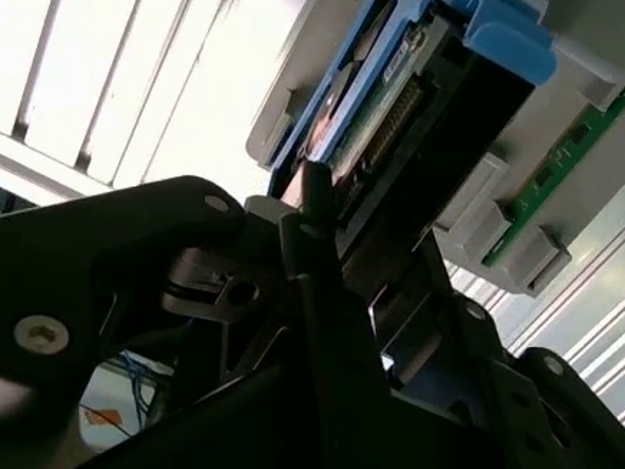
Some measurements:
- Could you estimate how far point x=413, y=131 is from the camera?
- I'd estimate 12.9 centimeters.
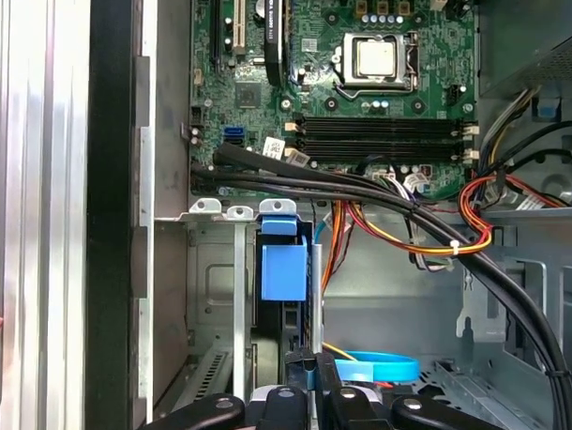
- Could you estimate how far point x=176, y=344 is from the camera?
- I'd estimate 28.3 centimeters.
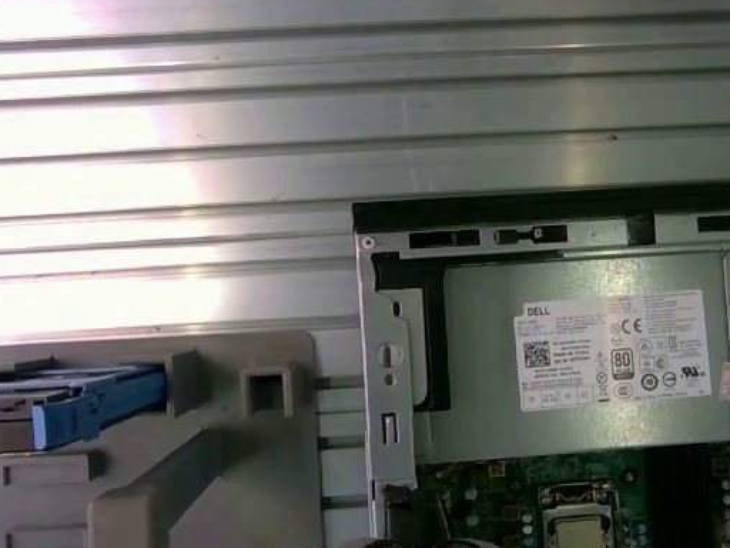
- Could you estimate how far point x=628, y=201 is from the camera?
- I'd estimate 21.1 centimeters.
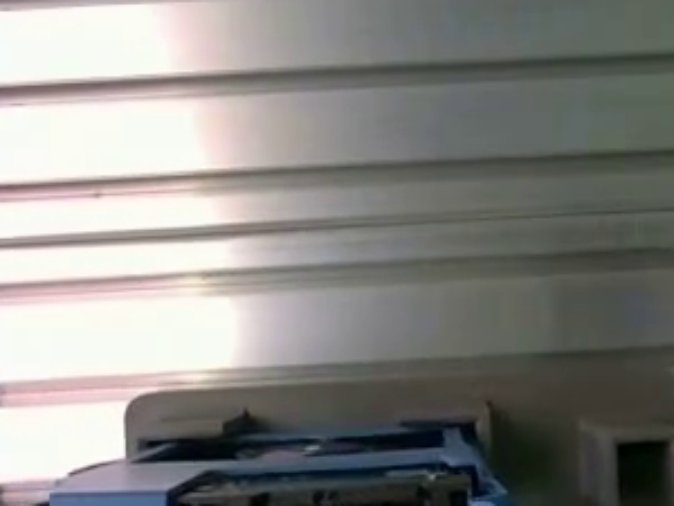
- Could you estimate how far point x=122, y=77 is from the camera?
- I'd estimate 37.5 centimeters.
